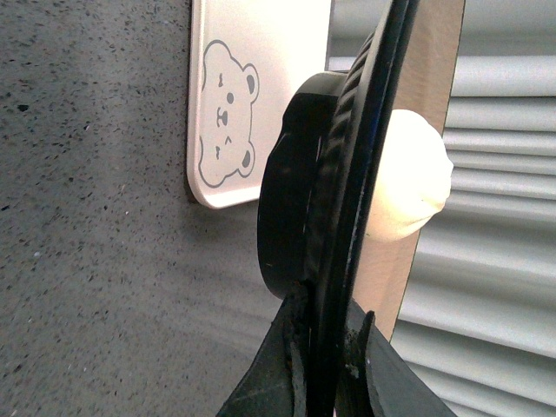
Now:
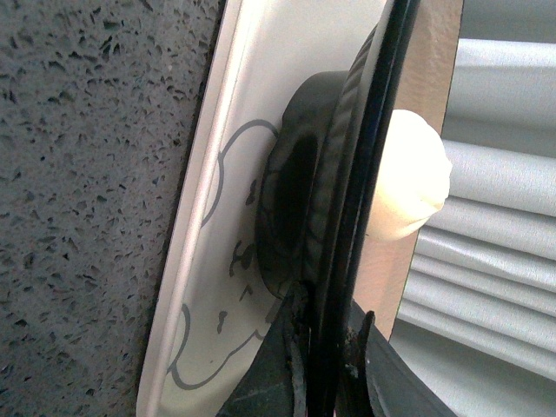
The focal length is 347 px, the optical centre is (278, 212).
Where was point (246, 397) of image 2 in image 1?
on the gripper
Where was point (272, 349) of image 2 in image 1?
on the gripper
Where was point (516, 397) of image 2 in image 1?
[429, 231]
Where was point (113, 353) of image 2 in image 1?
[172, 151]
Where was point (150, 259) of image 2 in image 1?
[180, 108]
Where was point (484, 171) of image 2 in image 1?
hidden
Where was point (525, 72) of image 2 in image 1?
out of view
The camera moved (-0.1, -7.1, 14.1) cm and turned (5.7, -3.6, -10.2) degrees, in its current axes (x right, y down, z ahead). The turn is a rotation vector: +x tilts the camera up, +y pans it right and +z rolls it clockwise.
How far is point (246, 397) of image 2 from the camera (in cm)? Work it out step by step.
Match in image 1: it moves with the camera, so can't triangulate
Depth by eye ≈ 6.0 cm
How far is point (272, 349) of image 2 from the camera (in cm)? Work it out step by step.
Match in image 1: it moves with the camera, so can't triangulate
Depth by eye ≈ 7.0 cm
